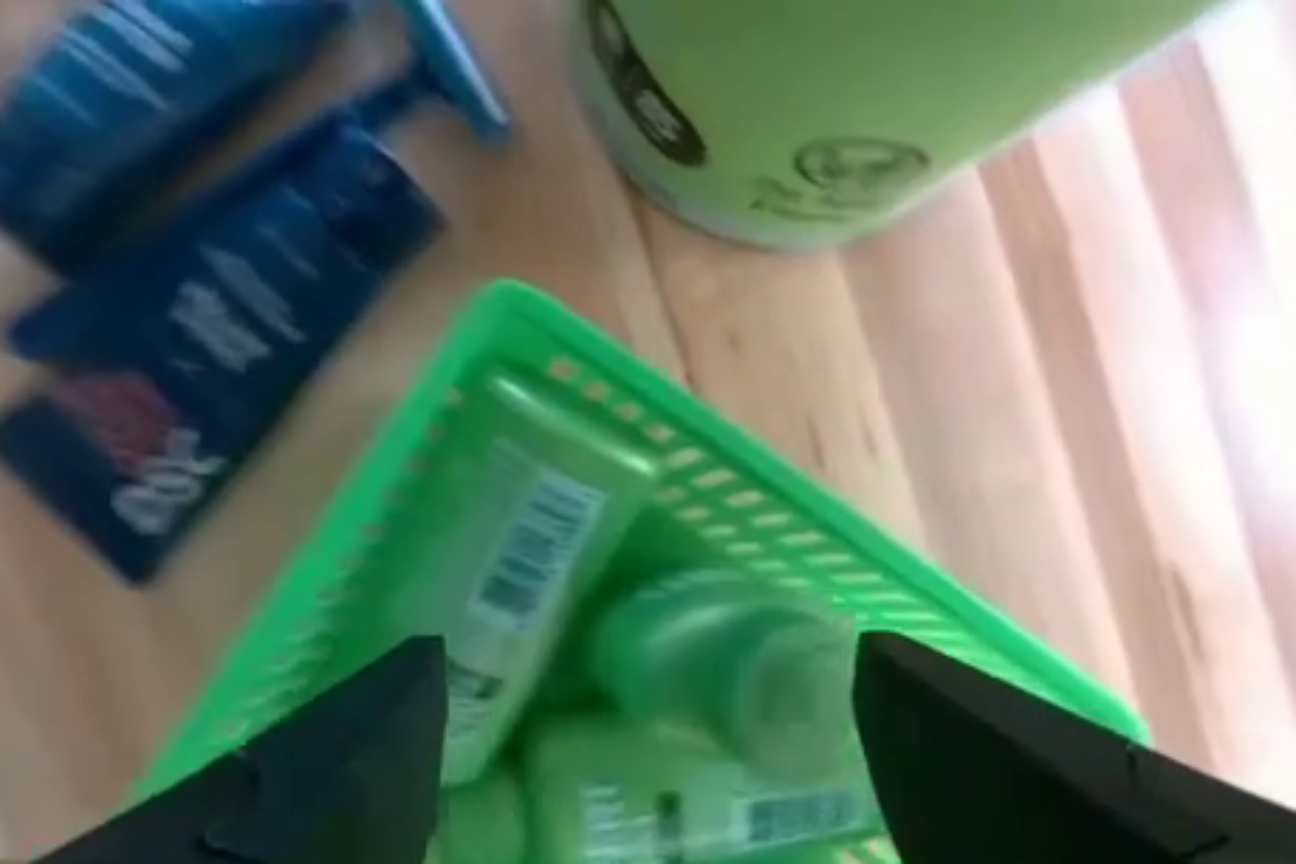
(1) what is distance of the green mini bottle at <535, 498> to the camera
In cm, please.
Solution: 15.9 centimeters
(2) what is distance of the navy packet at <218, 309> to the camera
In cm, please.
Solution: 17.8 centimeters
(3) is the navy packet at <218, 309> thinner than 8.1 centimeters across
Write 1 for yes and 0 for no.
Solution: 1
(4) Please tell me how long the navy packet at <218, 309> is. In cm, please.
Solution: 10.1 centimeters
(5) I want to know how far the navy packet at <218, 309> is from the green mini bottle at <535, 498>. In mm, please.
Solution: 76 millimeters
